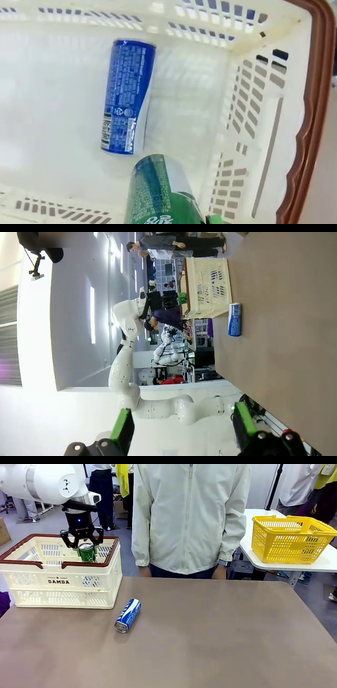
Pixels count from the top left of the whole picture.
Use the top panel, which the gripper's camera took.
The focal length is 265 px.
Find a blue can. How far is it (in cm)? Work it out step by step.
Position in the image: (128, 95)
Edges: (119, 153), (135, 40)
Apparent size = √((135 − 119)² + (153 − 40)²) = 114 px
Actual size ≈ 12.8 cm
Depth = focal length × actual size ÷ apparent size = 265 × 12.8 ÷ 114 = 29.8 cm
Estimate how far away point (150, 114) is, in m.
0.34
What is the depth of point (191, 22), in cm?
24.3
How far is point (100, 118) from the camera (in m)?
0.34
